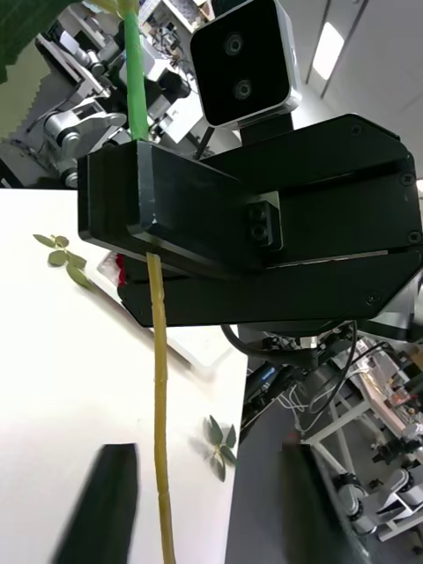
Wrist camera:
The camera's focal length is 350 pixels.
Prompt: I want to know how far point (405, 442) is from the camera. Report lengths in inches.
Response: 75.2 in.

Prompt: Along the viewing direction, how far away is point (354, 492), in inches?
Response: 85.1 in.

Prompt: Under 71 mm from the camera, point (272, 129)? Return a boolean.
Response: False

